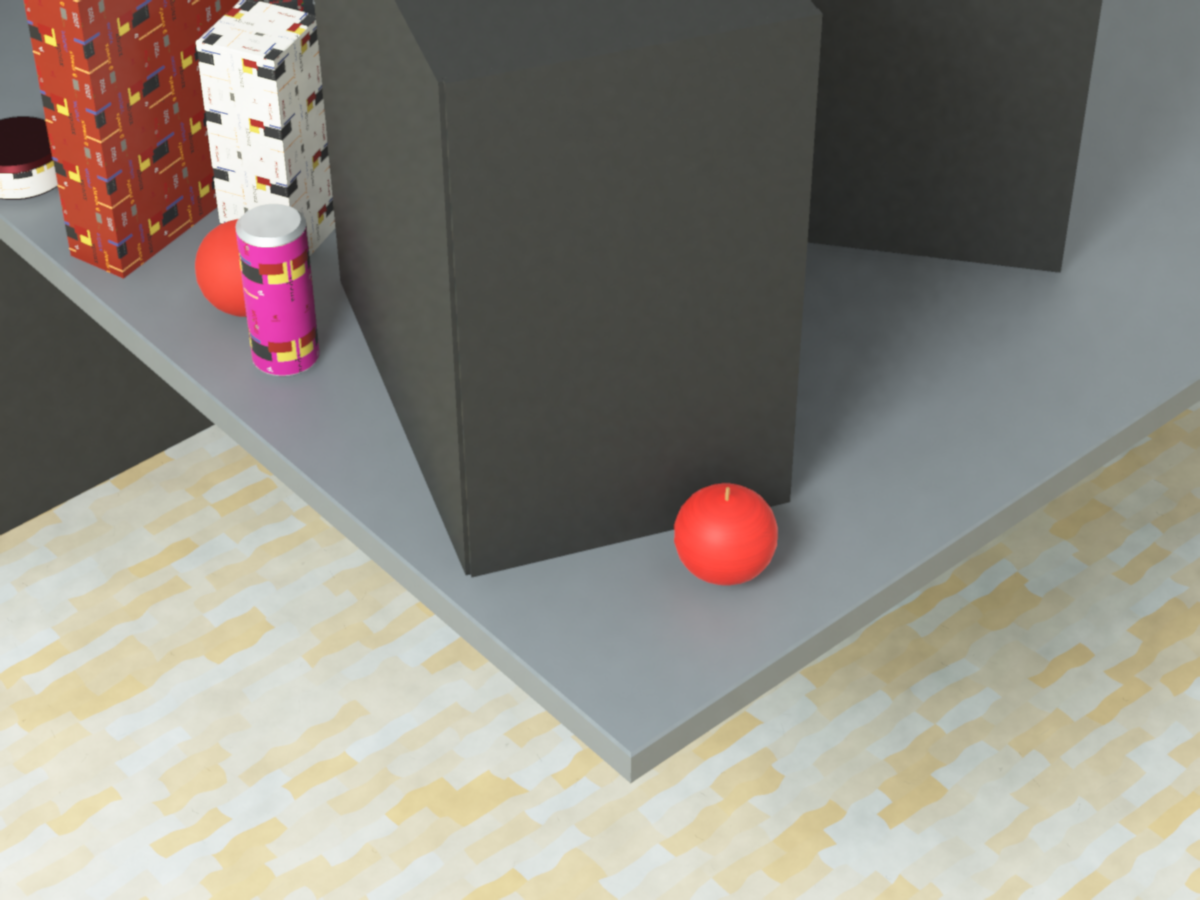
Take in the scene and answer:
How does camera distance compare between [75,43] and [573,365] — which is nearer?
[573,365]

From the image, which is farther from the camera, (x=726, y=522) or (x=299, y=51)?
(x=299, y=51)

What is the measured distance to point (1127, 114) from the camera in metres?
2.167

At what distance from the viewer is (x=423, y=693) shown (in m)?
2.500

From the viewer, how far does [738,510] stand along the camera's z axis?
1679 millimetres

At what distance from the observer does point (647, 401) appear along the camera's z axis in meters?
1.671

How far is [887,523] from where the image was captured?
1.765 m

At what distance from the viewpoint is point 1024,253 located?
1.981 meters

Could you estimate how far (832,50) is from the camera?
1.894 meters

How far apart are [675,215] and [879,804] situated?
982 millimetres

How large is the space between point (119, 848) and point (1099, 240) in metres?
1.097

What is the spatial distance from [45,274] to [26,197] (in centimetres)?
8.0

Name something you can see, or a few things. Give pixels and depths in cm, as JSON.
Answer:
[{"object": "box", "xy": [267, 114], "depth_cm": 189.8}]

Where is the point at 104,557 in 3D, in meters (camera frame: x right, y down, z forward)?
(-0.544, 0.118, 2.654)

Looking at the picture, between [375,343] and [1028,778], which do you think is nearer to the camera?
[375,343]

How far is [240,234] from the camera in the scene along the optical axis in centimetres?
181.4

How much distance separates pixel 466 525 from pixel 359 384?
0.238 meters

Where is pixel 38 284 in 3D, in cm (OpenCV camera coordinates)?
(-58.8, -17.3, 253.4)
